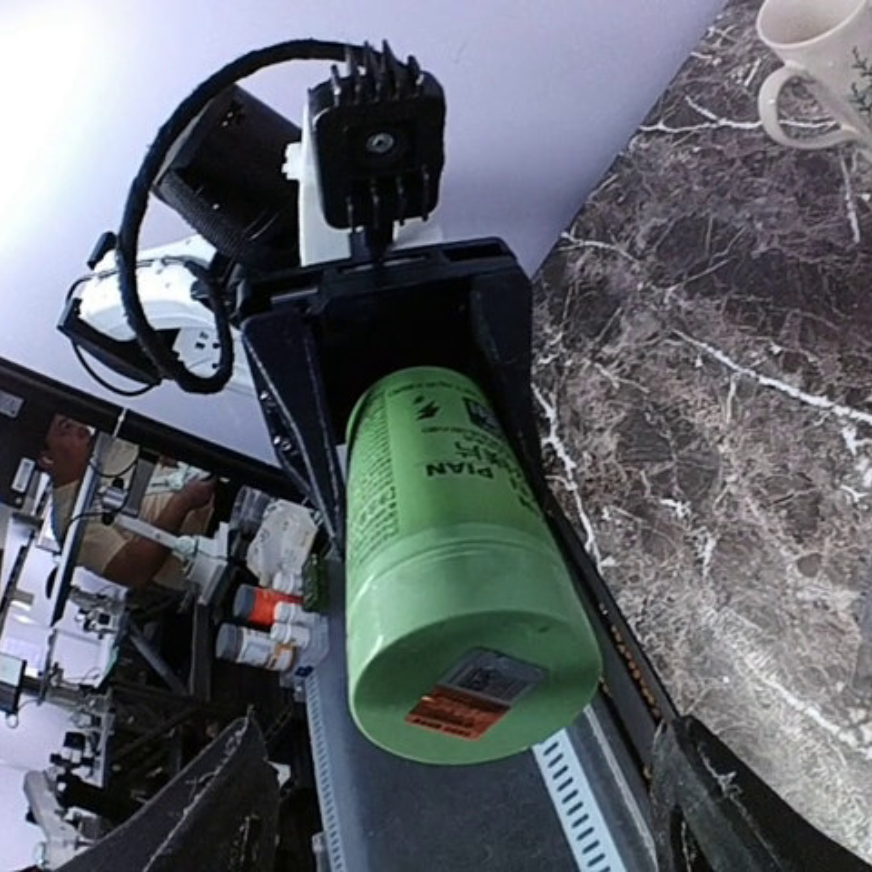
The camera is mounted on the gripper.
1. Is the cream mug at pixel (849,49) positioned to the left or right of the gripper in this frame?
Right
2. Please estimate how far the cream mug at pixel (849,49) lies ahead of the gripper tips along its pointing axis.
Approximately 11.2 inches
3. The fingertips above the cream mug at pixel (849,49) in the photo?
No
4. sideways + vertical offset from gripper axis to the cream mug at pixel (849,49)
9.1 inches right, 7.0 inches up
